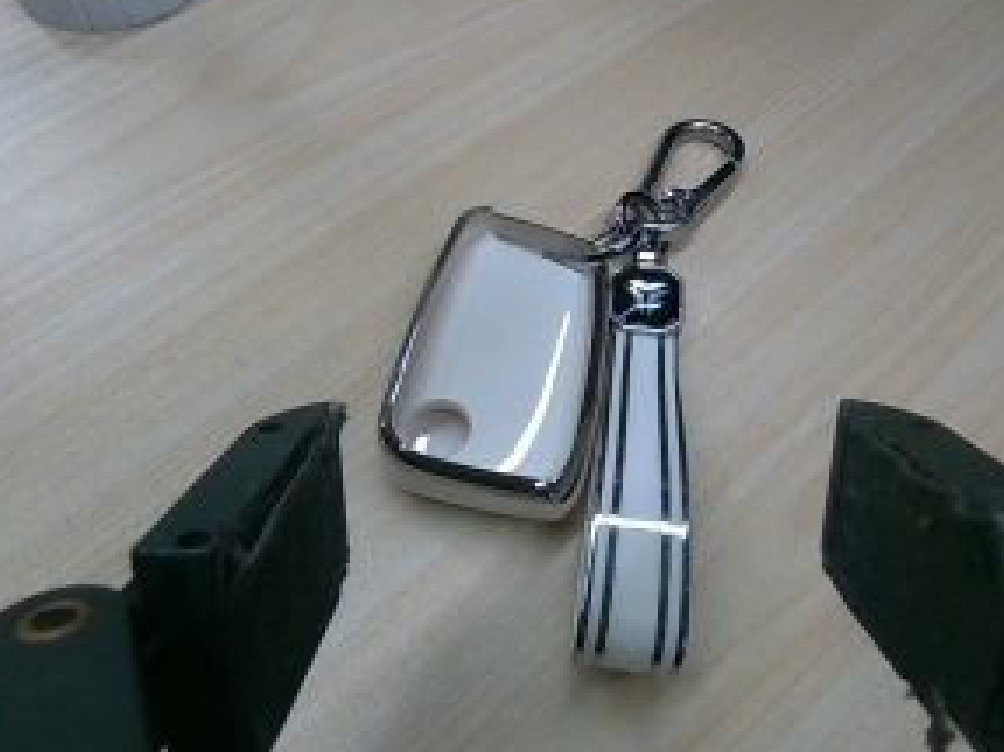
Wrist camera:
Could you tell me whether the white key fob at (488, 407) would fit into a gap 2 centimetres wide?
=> no
